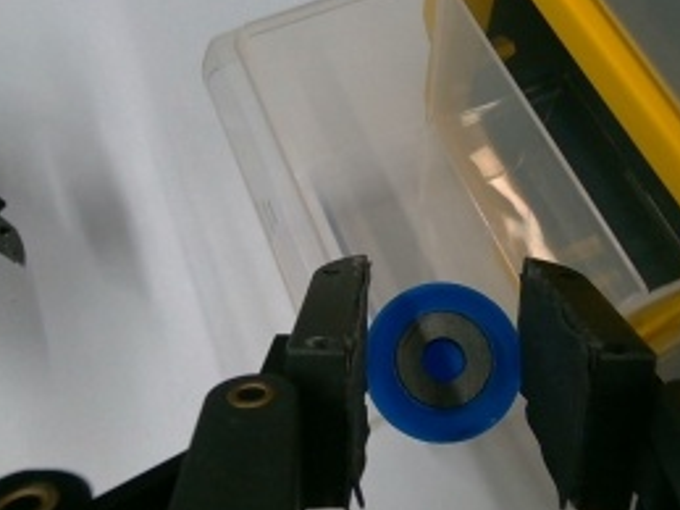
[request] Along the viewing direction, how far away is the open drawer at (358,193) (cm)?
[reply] 26.5
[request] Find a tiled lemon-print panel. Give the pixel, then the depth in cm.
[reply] not visible
